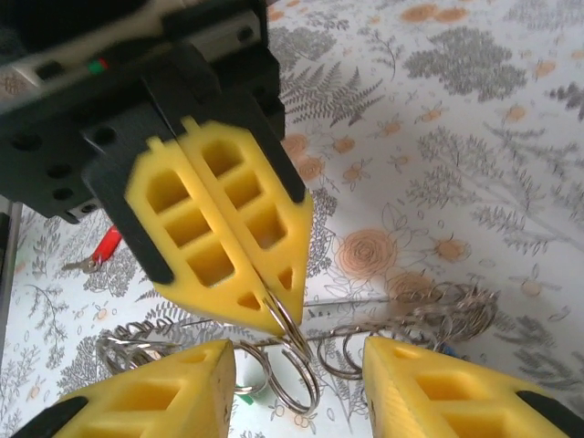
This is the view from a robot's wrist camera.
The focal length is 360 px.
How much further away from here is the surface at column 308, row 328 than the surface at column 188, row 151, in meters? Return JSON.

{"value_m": 0.131}

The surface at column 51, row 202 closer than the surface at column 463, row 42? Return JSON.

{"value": true}

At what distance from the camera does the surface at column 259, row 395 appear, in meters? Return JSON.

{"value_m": 0.215}

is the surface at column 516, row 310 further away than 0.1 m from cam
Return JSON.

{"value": true}

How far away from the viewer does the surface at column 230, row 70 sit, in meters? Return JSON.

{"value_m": 0.135}

